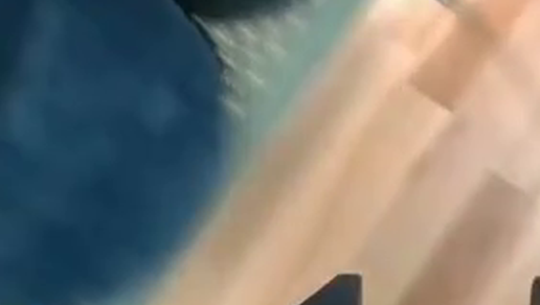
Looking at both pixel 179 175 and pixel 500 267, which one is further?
pixel 500 267

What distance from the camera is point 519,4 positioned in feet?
1.389

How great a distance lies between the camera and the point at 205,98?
0.265 m

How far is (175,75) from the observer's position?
261mm

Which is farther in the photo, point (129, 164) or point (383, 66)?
point (383, 66)

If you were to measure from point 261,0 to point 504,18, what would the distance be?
0.214 meters

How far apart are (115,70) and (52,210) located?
5.7 cm

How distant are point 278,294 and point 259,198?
6.7 centimetres

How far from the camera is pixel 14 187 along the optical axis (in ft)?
0.797

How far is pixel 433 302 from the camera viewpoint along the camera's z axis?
39.2cm

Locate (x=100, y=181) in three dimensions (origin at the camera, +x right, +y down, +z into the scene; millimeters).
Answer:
(-61, 11, 245)

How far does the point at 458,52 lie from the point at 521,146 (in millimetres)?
80

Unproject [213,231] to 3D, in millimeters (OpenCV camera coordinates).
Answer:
(-37, 55, 439)

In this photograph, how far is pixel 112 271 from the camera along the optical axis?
0.262m

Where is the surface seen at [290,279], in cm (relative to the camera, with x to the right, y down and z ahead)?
(1.4, 8.6, 41.9)

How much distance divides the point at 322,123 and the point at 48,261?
22.8 cm

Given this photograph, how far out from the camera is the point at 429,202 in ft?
1.337

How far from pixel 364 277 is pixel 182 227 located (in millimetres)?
175

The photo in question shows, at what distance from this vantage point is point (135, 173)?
24.9 centimetres

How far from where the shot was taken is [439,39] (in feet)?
1.417

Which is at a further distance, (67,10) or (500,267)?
(500,267)
